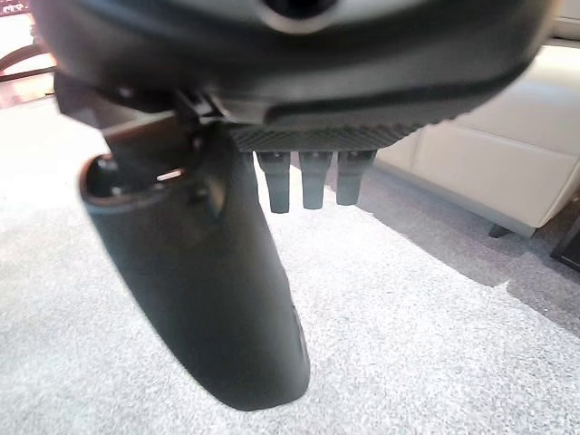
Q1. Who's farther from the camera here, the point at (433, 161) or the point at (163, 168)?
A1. The point at (433, 161)

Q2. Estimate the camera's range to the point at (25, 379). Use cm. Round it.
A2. 45 cm

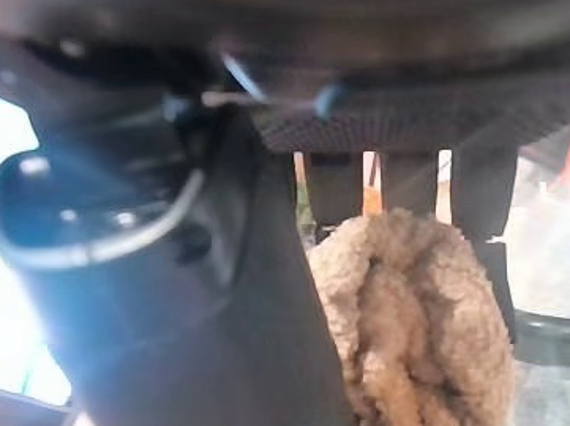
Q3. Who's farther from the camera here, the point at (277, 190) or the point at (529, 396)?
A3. The point at (529, 396)

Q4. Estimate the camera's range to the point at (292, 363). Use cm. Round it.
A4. 6 cm

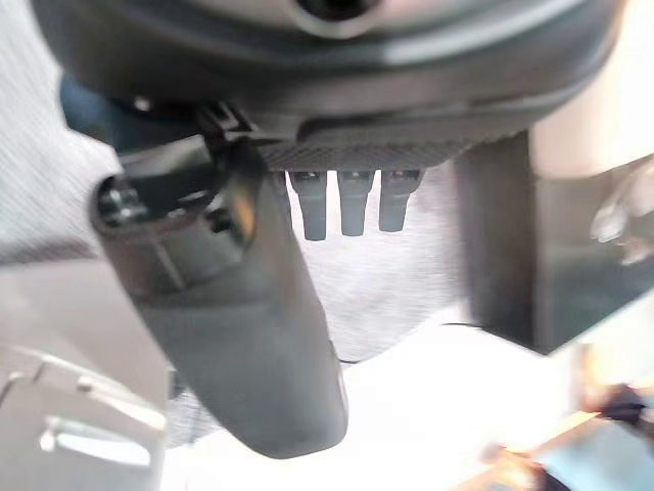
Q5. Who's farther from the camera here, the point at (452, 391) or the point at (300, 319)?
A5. The point at (452, 391)

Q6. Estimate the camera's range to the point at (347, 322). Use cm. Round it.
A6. 69 cm

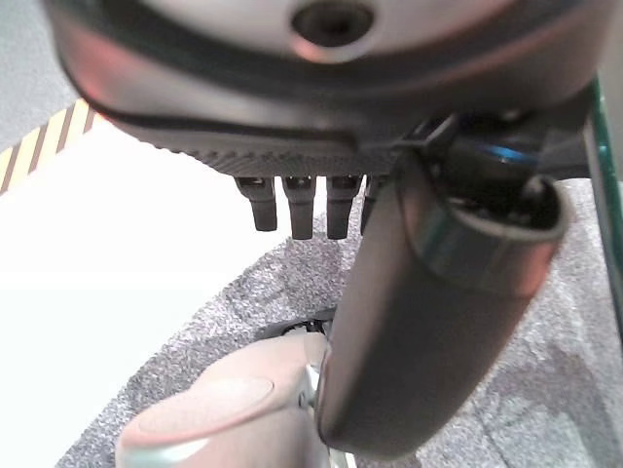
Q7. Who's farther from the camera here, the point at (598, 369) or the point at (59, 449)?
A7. The point at (598, 369)

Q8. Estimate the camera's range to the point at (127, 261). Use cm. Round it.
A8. 48 cm

